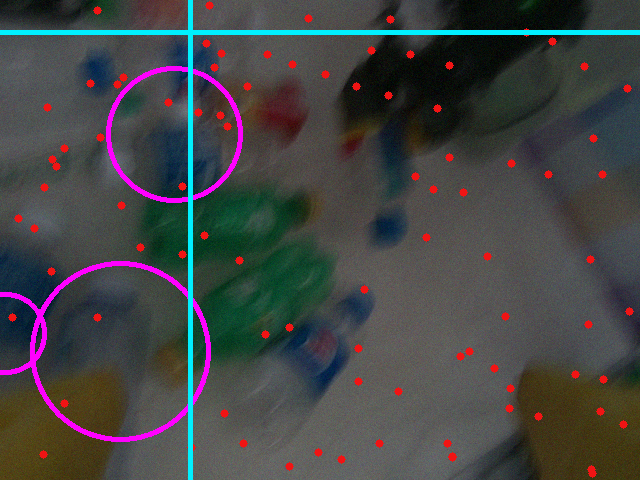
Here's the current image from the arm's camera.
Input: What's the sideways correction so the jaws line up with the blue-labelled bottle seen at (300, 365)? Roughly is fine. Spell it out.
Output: left by one centimetre
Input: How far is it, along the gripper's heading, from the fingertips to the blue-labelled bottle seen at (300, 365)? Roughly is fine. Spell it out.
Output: fifteen centimetres
